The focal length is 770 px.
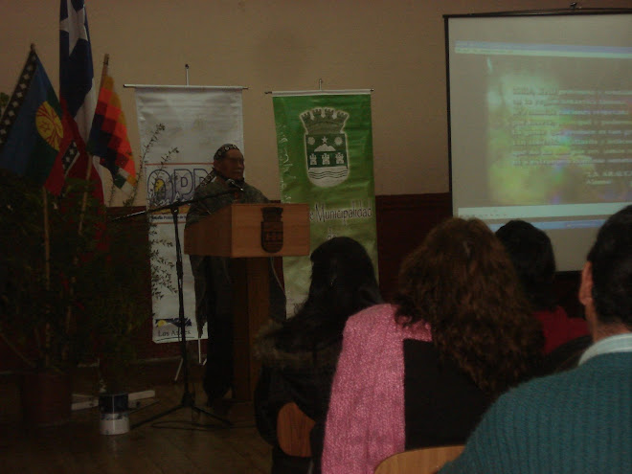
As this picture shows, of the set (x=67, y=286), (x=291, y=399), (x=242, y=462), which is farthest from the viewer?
(x=67, y=286)

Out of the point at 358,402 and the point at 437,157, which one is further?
the point at 437,157

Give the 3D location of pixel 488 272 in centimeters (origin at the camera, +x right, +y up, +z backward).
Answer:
(39, -8, -175)

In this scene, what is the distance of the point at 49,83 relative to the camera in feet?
16.0

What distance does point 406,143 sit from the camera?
7426mm

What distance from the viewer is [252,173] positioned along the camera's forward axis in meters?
6.98

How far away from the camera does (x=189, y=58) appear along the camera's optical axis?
6738 millimetres

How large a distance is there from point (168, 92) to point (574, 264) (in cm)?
336

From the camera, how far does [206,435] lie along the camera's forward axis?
4.24 metres

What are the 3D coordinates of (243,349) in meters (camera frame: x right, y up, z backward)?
(-0.43, -0.67, -4.56)

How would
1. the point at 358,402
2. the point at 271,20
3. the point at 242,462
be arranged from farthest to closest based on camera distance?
the point at 271,20 → the point at 242,462 → the point at 358,402

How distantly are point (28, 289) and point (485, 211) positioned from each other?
3022 mm

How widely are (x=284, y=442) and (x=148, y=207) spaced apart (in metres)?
3.89

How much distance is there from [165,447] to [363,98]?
11.0ft

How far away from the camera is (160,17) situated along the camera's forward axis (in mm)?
6660

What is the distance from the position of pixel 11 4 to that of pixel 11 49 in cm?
37

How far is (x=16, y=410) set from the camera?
198 inches

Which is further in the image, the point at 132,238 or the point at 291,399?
the point at 132,238

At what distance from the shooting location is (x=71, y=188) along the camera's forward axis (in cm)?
468

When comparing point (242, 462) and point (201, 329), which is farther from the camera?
point (201, 329)

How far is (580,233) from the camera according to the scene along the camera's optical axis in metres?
5.48

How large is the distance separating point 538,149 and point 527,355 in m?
3.83

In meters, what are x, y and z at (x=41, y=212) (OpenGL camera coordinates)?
(-1.67, 0.15, -4.71)
